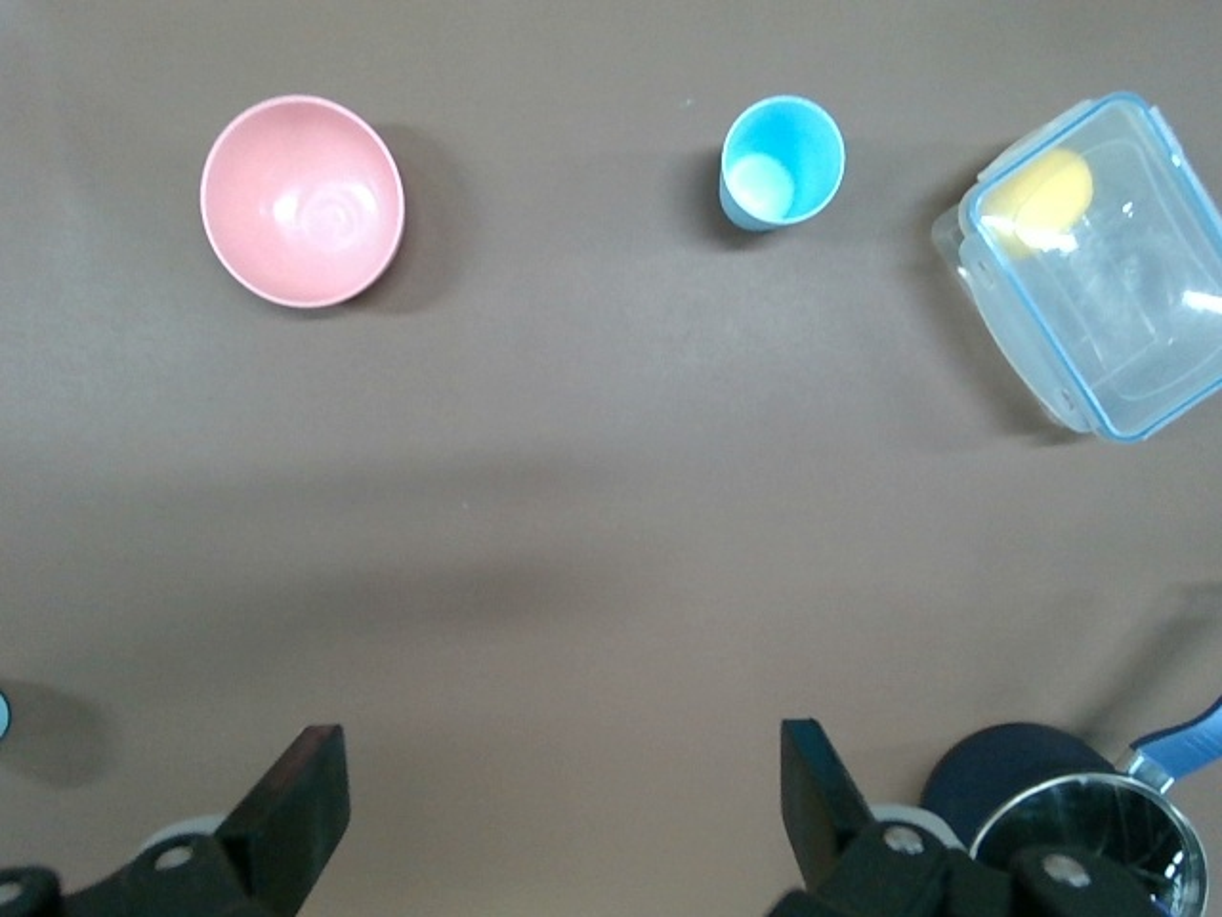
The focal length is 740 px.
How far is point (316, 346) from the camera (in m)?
0.546
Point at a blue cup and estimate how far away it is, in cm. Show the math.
Pixel: (783, 151)
Opposite edges: (782, 96), (782, 226)
Size in pixels = 226 - 96 = 130 px
Physical size: about 9.1 cm
Distance from the camera = focal length * physical size / size in pixels = 740 * 9.1 / 130 = 51.8 cm
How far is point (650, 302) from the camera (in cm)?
54.3
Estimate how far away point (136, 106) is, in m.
0.524
